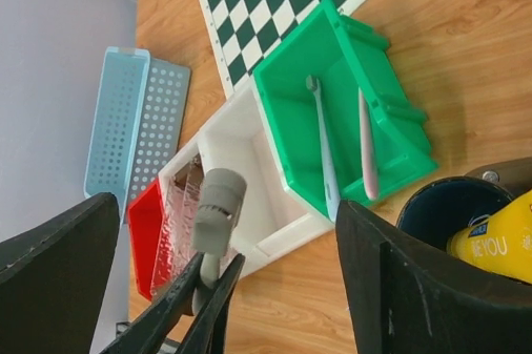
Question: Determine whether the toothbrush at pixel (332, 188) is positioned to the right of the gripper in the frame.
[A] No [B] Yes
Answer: B

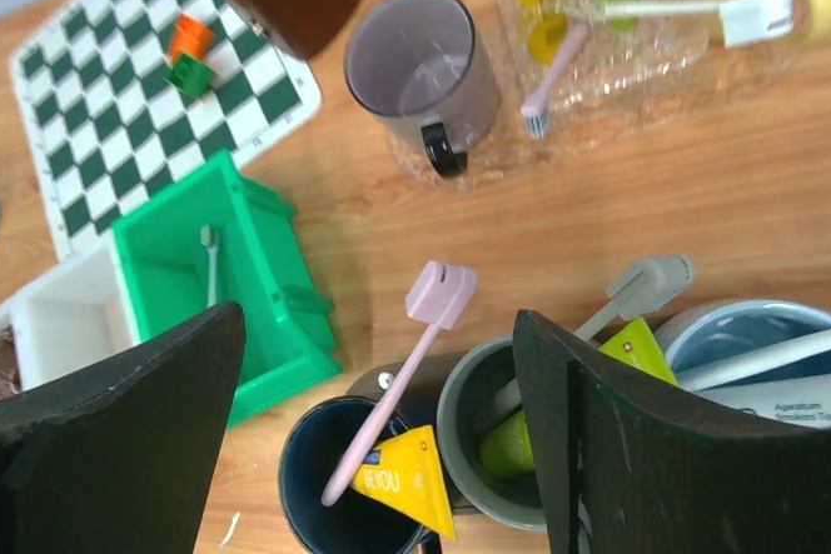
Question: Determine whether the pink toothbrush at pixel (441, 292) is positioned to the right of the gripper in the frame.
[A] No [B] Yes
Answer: B

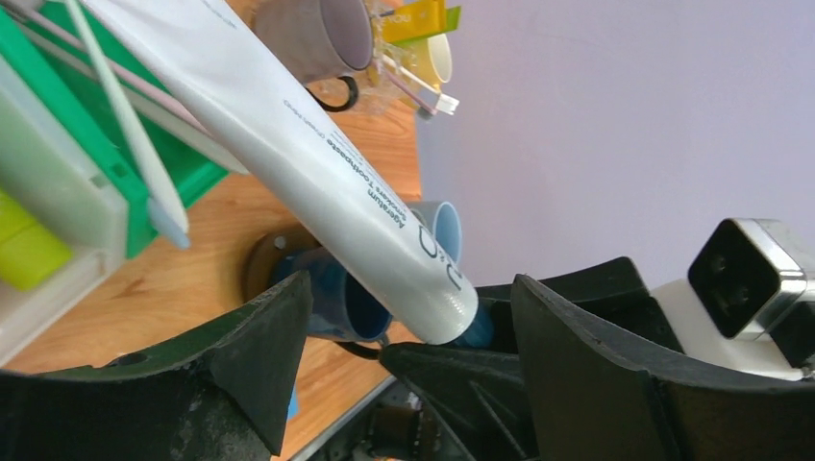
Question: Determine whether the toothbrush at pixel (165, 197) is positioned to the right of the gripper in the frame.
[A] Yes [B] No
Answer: B

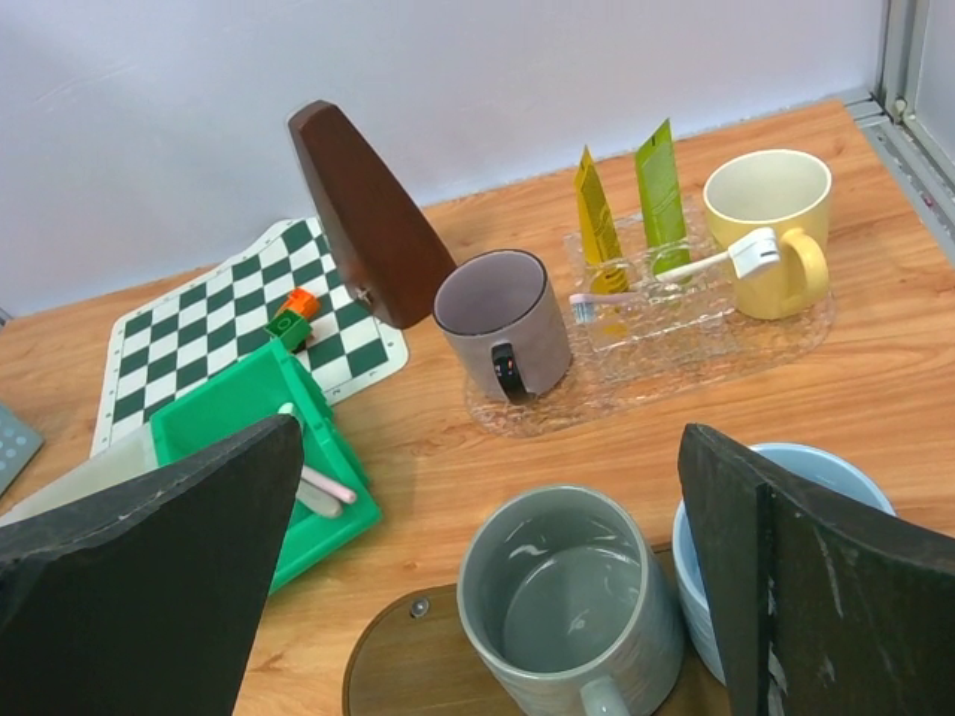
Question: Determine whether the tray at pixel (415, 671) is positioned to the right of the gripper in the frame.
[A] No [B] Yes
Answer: A

